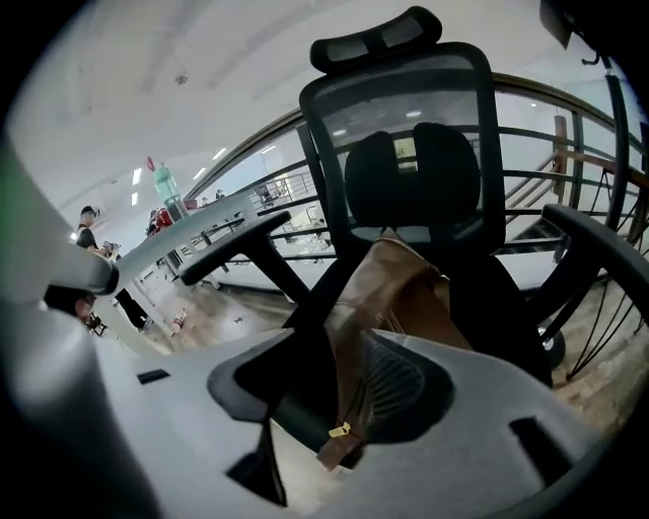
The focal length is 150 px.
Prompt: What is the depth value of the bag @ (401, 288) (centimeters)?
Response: about 20.9 cm

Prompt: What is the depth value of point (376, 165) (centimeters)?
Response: about 32.5 cm

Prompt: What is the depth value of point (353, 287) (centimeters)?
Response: about 23.3 cm

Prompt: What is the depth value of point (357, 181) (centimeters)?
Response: about 36.2 cm

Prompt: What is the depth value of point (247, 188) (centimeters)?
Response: about 82.2 cm

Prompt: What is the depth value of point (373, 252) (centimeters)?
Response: about 27.0 cm

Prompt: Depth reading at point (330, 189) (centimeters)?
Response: about 39.7 cm

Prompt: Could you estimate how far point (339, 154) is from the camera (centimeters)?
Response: about 36.0 cm

